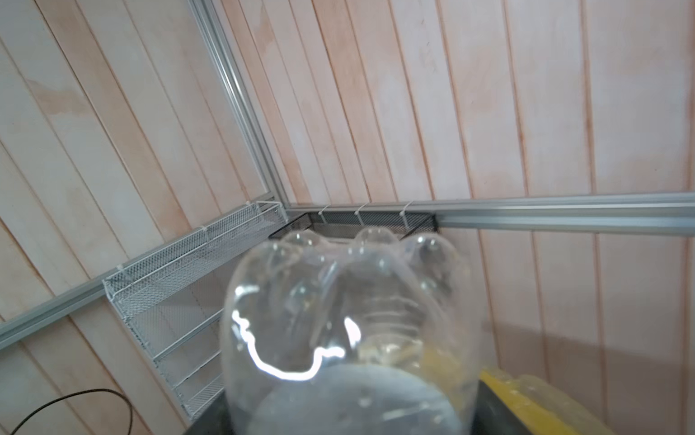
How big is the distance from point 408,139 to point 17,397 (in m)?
0.758

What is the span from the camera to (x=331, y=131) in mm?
593

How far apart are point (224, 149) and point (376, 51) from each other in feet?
1.377

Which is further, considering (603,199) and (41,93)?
(41,93)

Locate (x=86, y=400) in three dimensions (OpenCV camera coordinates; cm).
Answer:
(-48.1, 31.8, 56.2)

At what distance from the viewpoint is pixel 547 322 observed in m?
0.440

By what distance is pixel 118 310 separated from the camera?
483mm

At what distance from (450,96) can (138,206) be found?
1.976 ft

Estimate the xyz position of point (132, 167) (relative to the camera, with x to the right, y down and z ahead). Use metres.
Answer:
(-0.419, -0.091, 0.604)

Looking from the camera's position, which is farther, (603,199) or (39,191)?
(39,191)

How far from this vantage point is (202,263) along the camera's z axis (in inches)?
23.26

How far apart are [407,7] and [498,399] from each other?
451mm

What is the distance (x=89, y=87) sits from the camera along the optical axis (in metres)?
0.564

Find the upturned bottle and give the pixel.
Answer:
(349,335)

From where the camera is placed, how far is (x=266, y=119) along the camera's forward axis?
0.726m

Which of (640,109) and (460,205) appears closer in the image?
(640,109)

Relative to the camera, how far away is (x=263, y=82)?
2.220 ft

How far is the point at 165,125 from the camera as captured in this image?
638 mm
